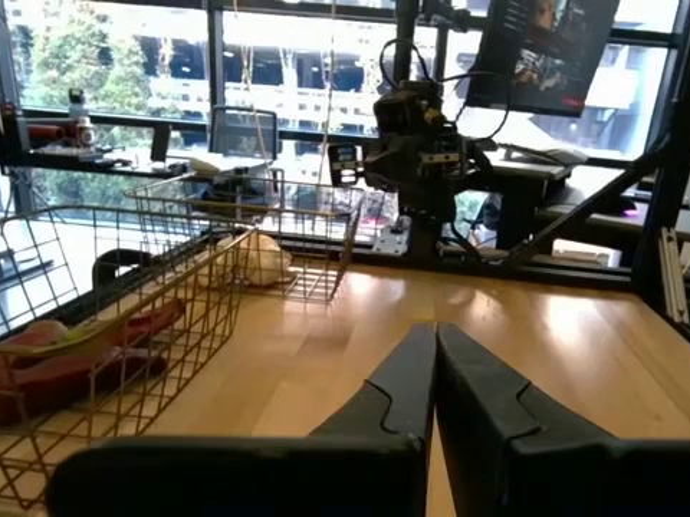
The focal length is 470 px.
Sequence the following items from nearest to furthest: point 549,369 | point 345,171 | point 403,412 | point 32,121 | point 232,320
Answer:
point 403,412, point 549,369, point 232,320, point 345,171, point 32,121

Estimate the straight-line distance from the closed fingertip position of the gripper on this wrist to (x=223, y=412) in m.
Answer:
0.329

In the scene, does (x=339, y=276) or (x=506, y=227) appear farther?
(x=506, y=227)

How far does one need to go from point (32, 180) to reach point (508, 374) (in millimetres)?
3690

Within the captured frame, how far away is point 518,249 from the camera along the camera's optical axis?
724 mm

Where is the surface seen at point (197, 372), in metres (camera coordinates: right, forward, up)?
(-0.136, 0.449, -0.107)

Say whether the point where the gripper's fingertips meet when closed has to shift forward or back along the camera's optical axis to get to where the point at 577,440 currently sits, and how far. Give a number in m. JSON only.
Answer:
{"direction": "back", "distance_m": 0.054}

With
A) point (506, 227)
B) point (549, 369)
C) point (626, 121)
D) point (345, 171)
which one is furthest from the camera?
point (626, 121)

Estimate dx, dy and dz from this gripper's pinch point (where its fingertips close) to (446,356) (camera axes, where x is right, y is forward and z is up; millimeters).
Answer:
(-3, -23, 2)

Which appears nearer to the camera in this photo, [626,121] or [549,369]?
[549,369]

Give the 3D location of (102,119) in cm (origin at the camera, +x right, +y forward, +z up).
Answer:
(-165.6, 339.0, 95.6)

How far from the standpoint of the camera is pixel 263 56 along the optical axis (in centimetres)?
314.0

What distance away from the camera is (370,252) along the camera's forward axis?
771 millimetres

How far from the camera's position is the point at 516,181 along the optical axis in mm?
997

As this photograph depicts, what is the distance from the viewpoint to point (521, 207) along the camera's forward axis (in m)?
1.011

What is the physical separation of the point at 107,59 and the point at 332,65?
1.523 metres

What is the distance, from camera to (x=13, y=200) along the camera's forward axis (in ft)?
10.815

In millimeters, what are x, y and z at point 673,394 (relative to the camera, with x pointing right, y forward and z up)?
(332, 434, -138)

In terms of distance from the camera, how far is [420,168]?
57.5cm

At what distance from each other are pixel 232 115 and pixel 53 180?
116.4cm

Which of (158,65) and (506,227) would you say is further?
(158,65)

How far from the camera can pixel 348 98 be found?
309.1 cm

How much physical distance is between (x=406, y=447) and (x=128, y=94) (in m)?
3.772

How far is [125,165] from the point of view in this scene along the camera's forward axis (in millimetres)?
2225

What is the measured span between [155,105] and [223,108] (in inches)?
18.56

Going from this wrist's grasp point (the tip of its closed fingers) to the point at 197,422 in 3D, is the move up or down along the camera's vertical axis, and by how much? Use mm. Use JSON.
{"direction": "down", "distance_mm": 111}

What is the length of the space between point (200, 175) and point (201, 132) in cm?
136.5
